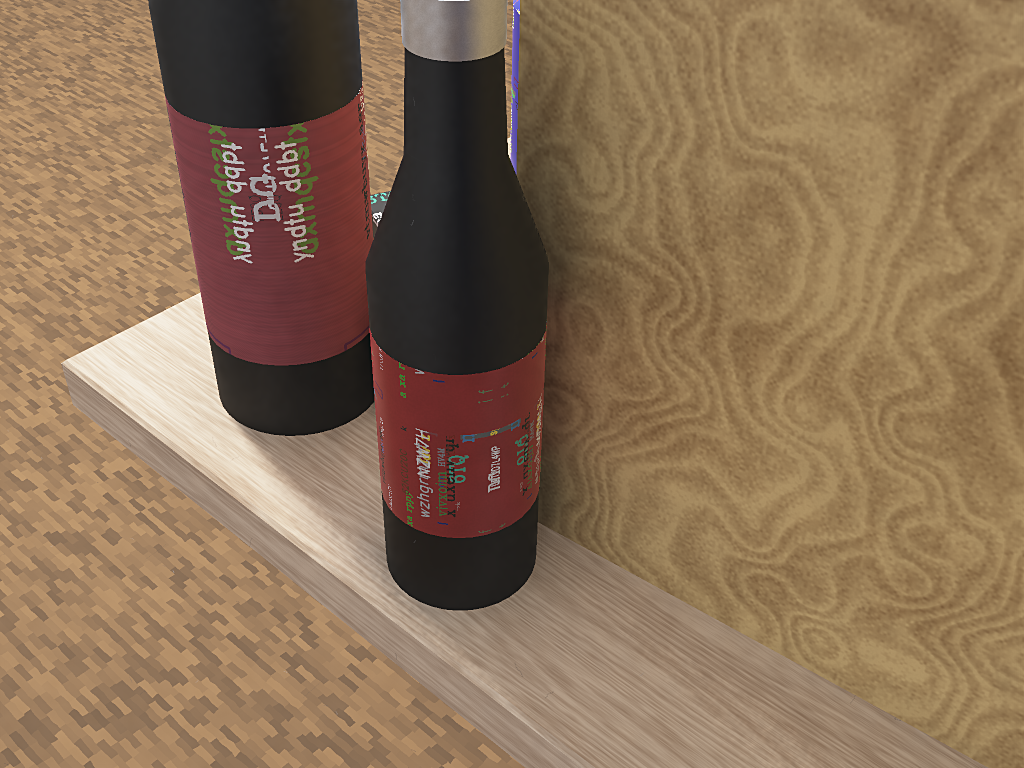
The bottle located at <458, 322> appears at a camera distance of 14.3 inches.
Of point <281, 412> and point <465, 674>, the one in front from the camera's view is point <465, 674>.
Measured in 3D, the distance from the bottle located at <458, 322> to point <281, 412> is 7.0 inches.
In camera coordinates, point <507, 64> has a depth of 101.4 inches.
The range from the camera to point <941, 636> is 15.1 inches.
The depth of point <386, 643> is 18.1 inches.
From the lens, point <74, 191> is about 83.5 inches away.
